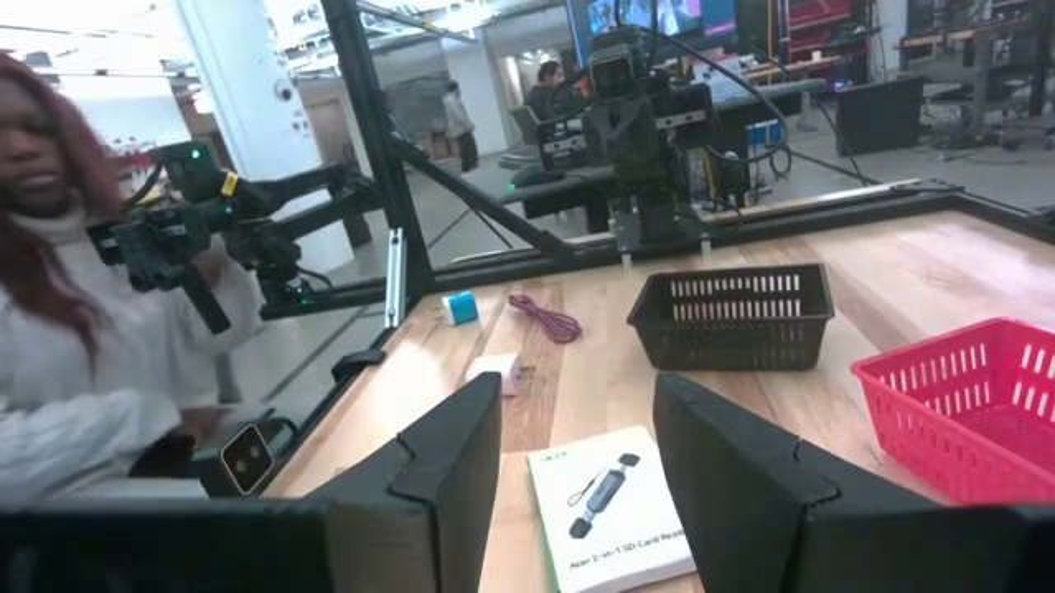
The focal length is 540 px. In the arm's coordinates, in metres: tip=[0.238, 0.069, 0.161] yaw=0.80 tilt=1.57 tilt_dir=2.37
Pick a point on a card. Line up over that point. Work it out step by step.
Card: pixel (602, 501)
Spot straight below the gripper: below the image
Error right in the image ≈ 0.002 m
Error up in the image ≈ 0.161 m
Image right, in the arm's axes = (cos(yaw), sin(yaw)) = (cos(0.80), sin(0.80)) = (0.697, 0.717)
Image up, in the arm's axes = (-sin(yaw), cos(yaw)) = (-0.717, 0.697)
Move = error right × image right + error up × image up = 0.002 × (0.697, 0.717) + 0.161 × (-0.717, 0.697) = (-0.114, 0.114) m
Target = tip + move = (0.238, 0.069) + (-0.114, 0.114) = (0.124, 0.183) m
Length of the move = √((-0.114)² + 0.114²) = 0.161 m
Lined up before moving (within 0.02 m)? 0.161 ≥ 0.02, so no
